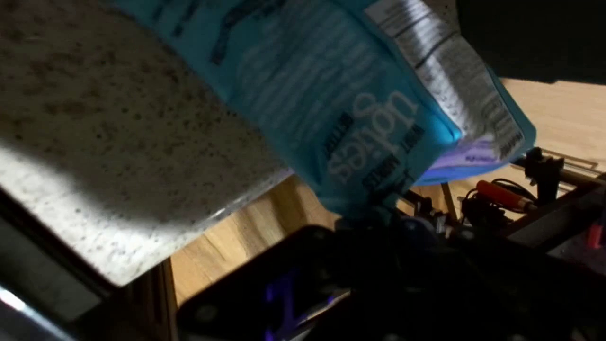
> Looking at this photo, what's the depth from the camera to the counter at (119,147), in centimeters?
18.9cm.
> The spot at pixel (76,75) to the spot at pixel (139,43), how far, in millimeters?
33mm.
